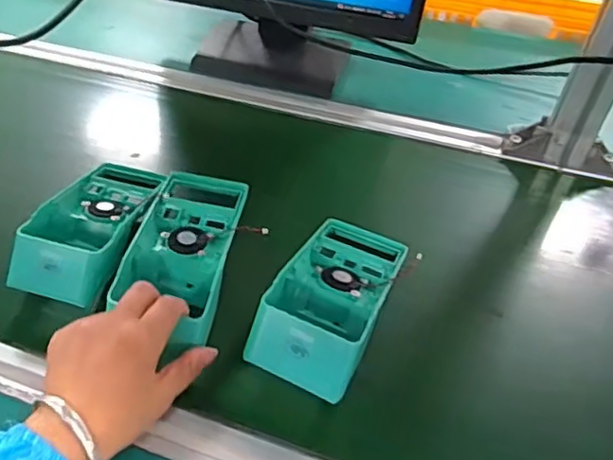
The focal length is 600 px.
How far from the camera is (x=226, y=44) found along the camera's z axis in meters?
0.84

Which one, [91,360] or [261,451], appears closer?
[91,360]

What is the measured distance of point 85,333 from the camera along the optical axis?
0.40 meters

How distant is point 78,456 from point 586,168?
59.3cm

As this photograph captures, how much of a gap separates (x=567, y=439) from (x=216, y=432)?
83.2cm

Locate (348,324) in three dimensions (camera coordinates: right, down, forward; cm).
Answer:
(3.1, 7.5, 50.9)

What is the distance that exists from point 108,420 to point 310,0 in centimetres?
57.6

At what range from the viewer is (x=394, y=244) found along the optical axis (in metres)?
0.58

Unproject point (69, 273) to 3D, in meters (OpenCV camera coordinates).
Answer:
(-0.194, 0.036, 0.473)

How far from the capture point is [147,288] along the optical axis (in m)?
0.44

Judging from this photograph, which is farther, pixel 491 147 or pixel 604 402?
pixel 604 402

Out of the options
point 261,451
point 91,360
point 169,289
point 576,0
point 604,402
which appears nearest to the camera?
point 91,360

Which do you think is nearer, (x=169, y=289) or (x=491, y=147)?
(x=169, y=289)

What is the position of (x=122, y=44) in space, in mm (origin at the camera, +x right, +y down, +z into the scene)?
(-325, -329, 996)

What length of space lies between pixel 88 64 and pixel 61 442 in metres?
0.64

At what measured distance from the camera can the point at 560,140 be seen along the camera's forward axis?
692 mm

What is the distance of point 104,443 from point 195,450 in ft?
0.21

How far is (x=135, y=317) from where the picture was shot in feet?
1.34

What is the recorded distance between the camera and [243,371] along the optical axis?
473 mm

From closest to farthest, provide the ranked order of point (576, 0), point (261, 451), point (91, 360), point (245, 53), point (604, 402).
point (91, 360) < point (261, 451) < point (245, 53) < point (576, 0) < point (604, 402)

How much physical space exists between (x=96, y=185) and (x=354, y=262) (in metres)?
0.26

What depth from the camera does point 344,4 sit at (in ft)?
2.45

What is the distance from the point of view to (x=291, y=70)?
83.0 centimetres
